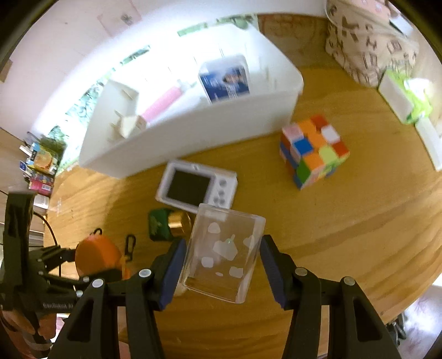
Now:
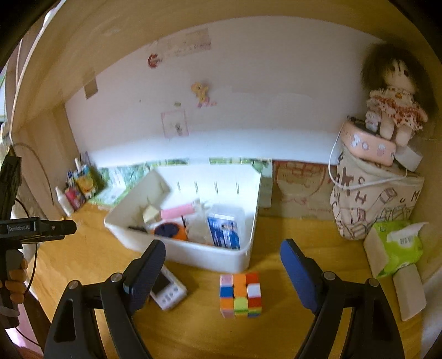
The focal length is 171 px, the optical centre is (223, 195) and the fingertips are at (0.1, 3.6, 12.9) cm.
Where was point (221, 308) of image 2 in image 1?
[312, 170]
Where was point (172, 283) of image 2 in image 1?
[213, 178]
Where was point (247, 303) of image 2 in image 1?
[334, 152]
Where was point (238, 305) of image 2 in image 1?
[327, 158]
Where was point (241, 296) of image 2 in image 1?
[322, 145]
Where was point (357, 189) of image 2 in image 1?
[366, 34]
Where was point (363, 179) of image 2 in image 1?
[370, 26]
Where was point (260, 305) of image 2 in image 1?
[346, 150]
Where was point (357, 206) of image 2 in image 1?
[369, 51]
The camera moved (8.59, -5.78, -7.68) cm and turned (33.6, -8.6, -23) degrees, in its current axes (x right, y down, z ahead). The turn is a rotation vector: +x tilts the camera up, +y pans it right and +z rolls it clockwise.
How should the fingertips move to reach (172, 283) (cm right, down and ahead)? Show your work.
In image 1: (213, 178)
Lens distortion: too large to triangulate
Estimated depth ≈ 24.6 cm
Right of the camera ≈ -8.5 cm
Down from the camera ≈ 14.6 cm
Offset = (right, down, depth) - fingertips = (-8.5, 14.6, 24.6) - (0.1, 3.6, 12.9) = (-8.6, 11.0, 11.7) cm
Between the fingers? no
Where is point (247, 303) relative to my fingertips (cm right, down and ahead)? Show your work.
In image 1: (334, 152)
Lens distortion: too large to triangulate
Estimated depth ≈ 18.2 cm
Right of the camera ≈ 3.0 cm
Down from the camera ≈ 13.7 cm
Offset = (right, down, depth) - fingertips = (3.0, 13.7, 18.2) - (0.1, 3.6, 12.9) = (2.9, 10.1, 5.3) cm
Between the fingers? no
